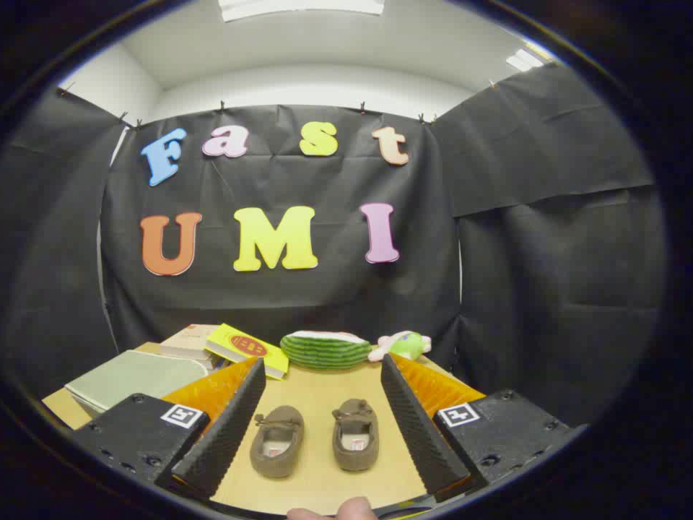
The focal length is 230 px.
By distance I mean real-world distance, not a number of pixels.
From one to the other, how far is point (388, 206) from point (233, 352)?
2.949 feet

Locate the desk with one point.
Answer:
[315,484]

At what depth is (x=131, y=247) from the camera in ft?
2.351

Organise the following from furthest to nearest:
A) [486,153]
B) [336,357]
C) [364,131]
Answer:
[364,131] → [486,153] → [336,357]

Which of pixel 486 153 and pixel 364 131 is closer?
pixel 486 153

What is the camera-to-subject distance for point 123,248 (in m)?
0.699

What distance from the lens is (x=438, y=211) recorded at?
3.389ft

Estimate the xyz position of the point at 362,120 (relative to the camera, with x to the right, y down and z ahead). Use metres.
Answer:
(0.112, -0.868, 1.043)

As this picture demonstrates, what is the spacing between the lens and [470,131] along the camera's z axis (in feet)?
2.736

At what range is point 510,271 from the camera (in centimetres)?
75.6

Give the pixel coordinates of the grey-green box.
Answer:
[135, 377]

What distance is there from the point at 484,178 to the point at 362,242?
2.174 feet

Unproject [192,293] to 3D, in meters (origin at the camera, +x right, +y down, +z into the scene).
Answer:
(-0.642, 0.162, 0.811)

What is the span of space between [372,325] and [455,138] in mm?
1150

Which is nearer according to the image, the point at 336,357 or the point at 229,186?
the point at 336,357

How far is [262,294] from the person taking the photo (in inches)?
35.15

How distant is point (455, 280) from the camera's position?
3.384 feet

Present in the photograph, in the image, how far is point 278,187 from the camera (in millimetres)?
927

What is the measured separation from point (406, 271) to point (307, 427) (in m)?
0.837
